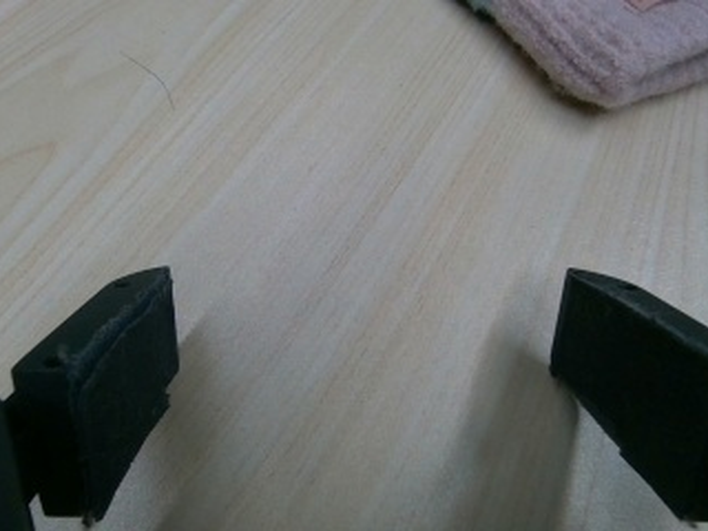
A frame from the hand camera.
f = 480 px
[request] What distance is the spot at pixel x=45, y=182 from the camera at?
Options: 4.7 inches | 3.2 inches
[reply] 4.7 inches
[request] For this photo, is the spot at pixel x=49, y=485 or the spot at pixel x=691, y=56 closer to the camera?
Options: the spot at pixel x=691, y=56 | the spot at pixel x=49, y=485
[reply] the spot at pixel x=49, y=485
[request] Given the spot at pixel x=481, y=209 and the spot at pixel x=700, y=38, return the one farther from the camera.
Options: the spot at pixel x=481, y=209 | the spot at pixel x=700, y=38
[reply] the spot at pixel x=700, y=38
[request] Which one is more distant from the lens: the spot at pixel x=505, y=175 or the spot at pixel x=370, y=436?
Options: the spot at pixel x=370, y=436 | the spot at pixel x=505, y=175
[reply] the spot at pixel x=505, y=175
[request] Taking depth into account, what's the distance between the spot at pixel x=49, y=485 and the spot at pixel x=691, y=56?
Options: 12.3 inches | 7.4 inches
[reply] 7.4 inches
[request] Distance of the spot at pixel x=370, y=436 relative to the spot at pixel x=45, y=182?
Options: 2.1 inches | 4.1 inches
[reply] 4.1 inches
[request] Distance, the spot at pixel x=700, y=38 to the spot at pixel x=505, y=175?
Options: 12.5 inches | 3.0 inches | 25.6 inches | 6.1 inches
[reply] 3.0 inches
